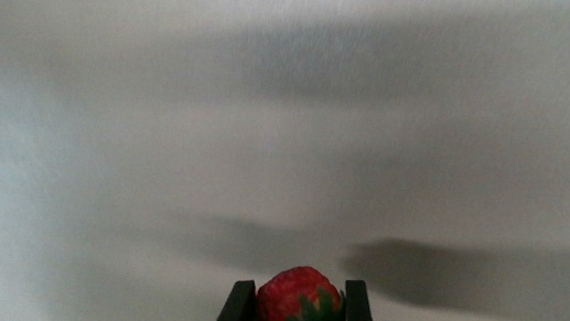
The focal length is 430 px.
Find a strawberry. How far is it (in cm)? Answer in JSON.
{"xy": [299, 305], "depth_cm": 12.7}
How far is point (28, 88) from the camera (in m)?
0.248
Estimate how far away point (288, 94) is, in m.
0.176
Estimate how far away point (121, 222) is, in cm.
24.6
